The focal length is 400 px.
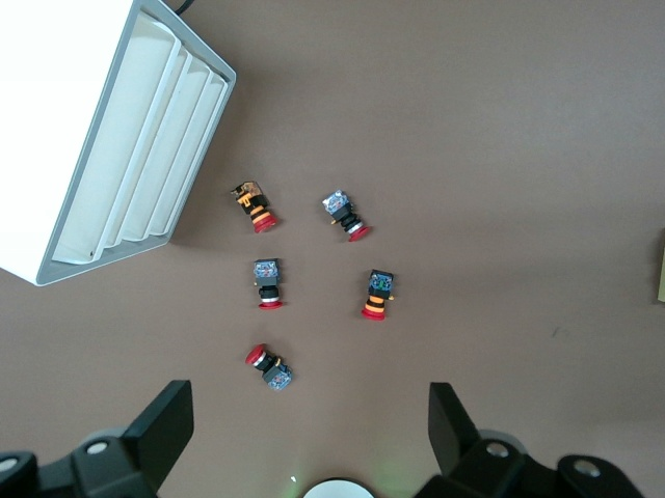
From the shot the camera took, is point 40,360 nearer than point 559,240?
No

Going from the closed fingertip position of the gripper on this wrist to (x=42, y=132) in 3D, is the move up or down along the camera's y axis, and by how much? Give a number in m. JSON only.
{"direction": "up", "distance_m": 0.166}

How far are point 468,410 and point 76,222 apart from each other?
638mm

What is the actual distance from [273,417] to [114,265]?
0.371m

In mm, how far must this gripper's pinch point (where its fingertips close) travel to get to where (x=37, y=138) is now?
343

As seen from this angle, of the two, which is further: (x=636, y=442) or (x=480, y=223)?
(x=636, y=442)

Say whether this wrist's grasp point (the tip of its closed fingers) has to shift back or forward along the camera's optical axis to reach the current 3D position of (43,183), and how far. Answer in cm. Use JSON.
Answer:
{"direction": "forward", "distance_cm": 18.5}

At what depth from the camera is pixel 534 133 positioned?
0.605 metres

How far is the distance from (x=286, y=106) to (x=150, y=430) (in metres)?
0.560

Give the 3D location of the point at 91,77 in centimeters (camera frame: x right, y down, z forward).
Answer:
(-20.3, -14.7, 33.2)

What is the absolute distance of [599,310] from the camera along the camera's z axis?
65.0cm

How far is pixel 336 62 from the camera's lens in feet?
1.948

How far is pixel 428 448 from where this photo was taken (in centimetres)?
70.0

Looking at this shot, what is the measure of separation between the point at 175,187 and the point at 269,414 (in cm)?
41.1

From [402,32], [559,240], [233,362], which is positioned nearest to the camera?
[402,32]

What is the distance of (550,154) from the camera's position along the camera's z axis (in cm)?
61.0

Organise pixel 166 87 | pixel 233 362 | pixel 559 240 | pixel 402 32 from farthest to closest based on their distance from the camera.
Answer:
1. pixel 233 362
2. pixel 559 240
3. pixel 402 32
4. pixel 166 87

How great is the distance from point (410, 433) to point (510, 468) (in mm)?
659

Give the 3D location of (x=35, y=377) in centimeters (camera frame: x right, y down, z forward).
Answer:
(-52.3, 21.6, 69.6)

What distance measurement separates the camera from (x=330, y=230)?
0.638 m

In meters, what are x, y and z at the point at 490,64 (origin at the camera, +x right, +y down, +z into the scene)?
(0.229, -0.279, 0.590)

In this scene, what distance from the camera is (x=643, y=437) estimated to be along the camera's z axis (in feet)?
2.253

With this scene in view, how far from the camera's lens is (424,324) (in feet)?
2.168

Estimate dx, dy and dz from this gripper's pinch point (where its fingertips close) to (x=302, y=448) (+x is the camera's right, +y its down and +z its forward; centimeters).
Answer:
(-4.8, 28.3, 54.3)

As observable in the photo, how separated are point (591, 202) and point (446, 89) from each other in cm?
28.7

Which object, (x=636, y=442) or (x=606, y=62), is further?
(x=636, y=442)

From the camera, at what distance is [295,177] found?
24.61 inches
